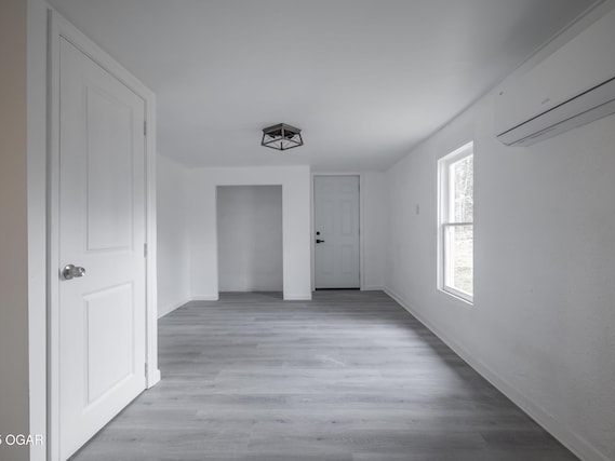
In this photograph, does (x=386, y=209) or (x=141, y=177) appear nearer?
(x=141, y=177)

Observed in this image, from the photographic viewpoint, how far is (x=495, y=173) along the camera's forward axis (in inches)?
96.0

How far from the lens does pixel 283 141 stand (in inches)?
154

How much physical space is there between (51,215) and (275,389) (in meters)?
1.80

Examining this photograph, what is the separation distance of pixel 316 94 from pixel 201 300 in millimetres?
4183

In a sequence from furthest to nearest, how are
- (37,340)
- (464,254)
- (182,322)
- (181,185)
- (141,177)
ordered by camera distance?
(181,185) → (182,322) → (464,254) → (141,177) → (37,340)

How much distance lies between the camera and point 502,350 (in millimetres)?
2338

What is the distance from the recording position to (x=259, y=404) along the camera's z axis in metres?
2.19

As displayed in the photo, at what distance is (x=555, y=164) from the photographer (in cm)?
184

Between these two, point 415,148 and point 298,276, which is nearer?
point 415,148

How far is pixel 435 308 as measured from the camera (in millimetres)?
3667

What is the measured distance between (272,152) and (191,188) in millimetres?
1842

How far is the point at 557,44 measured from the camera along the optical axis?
1770mm

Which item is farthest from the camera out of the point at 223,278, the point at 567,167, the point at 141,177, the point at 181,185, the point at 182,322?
the point at 223,278

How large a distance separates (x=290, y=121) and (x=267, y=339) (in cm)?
228

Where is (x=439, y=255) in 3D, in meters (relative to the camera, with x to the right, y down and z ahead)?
(1.46, 0.27, 3.57)

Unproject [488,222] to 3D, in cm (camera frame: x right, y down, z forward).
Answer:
(144, -6, 257)

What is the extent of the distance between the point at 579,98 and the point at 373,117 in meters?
1.74

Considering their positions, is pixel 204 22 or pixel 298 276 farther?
pixel 298 276

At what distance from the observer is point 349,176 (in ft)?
20.3

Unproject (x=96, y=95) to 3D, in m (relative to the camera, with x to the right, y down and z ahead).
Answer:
(-1.23, -0.79, 1.88)

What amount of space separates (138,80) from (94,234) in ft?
3.83

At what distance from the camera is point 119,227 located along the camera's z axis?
81.8 inches
